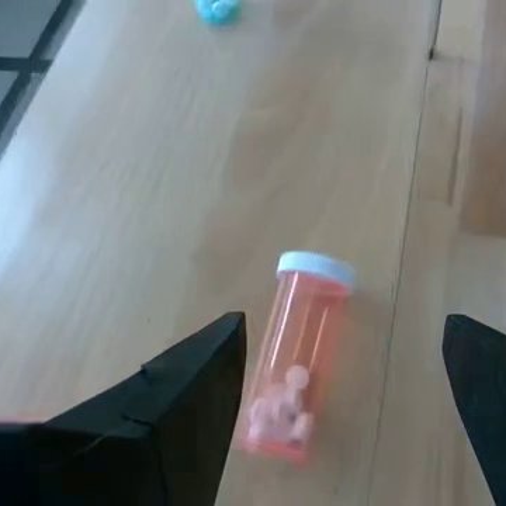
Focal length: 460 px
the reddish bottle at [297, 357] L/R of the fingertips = Left
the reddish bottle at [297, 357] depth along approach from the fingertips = 4.3 centimeters
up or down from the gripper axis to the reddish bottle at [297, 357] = Down
